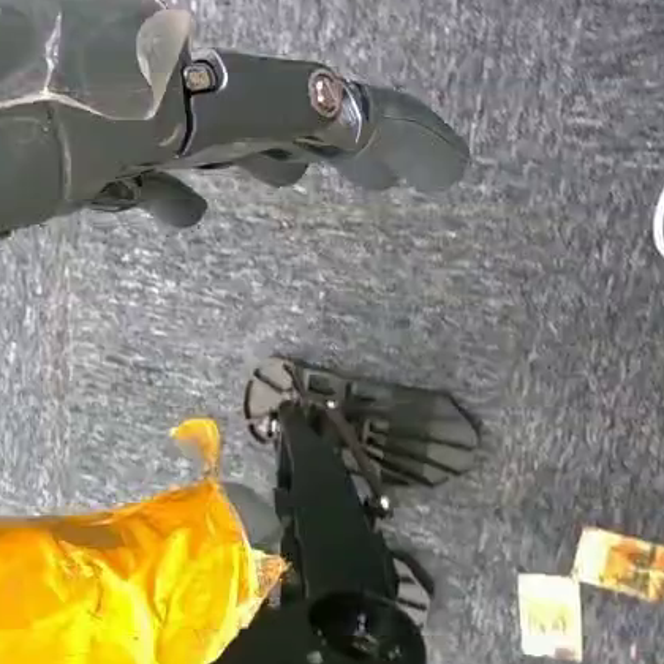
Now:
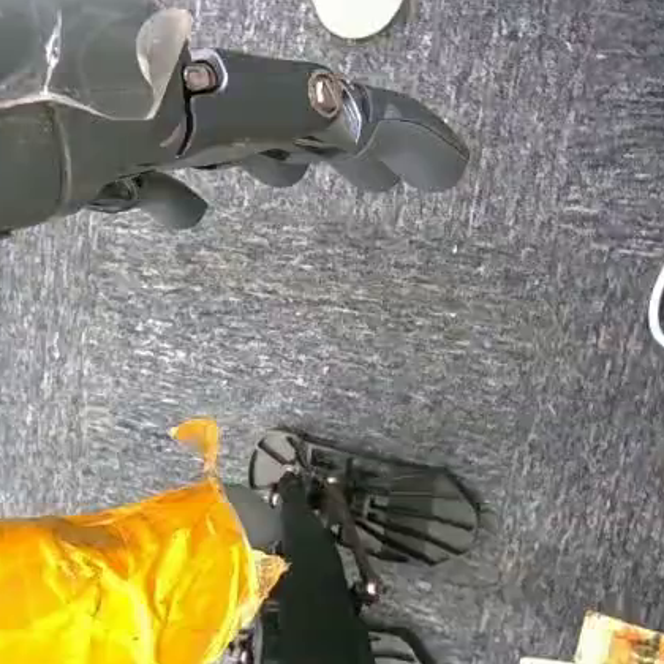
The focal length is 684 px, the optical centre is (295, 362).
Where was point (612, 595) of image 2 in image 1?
[610, 509]
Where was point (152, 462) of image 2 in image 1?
[143, 397]
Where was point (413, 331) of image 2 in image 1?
[411, 252]
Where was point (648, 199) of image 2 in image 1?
[656, 109]
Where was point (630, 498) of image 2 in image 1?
[629, 414]
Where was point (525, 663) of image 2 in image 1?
[523, 579]
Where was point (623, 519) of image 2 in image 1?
[622, 435]
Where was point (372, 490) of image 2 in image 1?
[371, 415]
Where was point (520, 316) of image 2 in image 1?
[522, 234]
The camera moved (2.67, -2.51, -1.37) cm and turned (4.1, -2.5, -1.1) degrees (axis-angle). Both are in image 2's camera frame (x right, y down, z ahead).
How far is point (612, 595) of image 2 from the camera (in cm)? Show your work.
Same point in image 1: (610, 509)
Lens distortion: small
Corrected for the turn = (610, 509) rotated by (-4.1, 2.5, 1.1) degrees = (650, 572)
Parallax in x = 650 - 612 = 38 px
Pixels from centre = 650 - 295 = 355 px
Depth = (focal length × move right - pixels from centre × move ahead) / parallax = (684 × 2.67 - 355 × (-1.37)) / 38 = (1826.28 - (-486.35)) / 38 = 2312.63 / 38 = 60.9 cm
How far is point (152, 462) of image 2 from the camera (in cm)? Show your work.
Same point in image 1: (143, 397)
Lens distortion: small
Corrected for the turn = (143, 397) rotated by (-4.1, 2.5, 1.1) degrees = (172, 443)
Parallax in x = 172 - 152 = 20 px
Pixels from centre = 172 - 295 = -123 px
Depth = (focal length × move right - pixels from centre × move ahead) / parallax = (684 × 2.67 - (-123) × (-1.37)) / 20 = (1826.28 - 168.51) / 20 = 1657.77 / 20 = 82.9 cm
